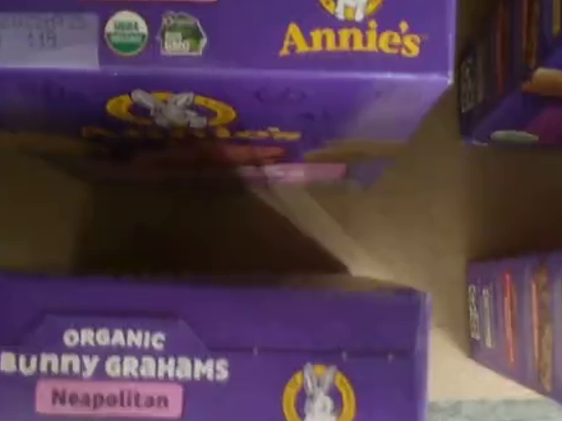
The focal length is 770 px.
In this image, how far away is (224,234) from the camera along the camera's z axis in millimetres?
375

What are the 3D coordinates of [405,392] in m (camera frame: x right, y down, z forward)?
(0.027, 0.039, 0.165)

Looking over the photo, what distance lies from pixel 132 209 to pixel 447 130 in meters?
0.159

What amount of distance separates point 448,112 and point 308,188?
0.078 metres

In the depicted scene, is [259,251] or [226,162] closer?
[226,162]

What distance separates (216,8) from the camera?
173 millimetres

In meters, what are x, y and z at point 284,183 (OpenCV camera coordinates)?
(0.001, -0.013, 0.357)

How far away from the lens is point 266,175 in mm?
317

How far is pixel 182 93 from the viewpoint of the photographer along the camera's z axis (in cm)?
18.7

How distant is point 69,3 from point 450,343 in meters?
0.254

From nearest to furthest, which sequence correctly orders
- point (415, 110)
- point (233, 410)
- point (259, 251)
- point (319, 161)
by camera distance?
point (233, 410), point (415, 110), point (319, 161), point (259, 251)

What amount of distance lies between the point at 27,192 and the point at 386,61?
0.848 feet

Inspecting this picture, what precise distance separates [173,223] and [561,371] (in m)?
0.205

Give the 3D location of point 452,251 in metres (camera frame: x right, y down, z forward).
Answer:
(0.083, 0.020, 0.369)

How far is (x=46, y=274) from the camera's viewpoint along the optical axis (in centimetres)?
17.2

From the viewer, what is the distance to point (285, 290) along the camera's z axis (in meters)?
0.169

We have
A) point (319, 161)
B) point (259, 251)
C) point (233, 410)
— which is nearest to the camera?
point (233, 410)

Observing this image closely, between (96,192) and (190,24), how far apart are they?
0.727ft

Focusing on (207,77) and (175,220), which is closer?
(207,77)

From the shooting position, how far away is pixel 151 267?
14.76 inches

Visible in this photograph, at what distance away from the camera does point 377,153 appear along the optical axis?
0.265 meters

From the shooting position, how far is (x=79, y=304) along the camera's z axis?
0.550 feet

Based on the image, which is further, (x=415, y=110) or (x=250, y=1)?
(x=415, y=110)
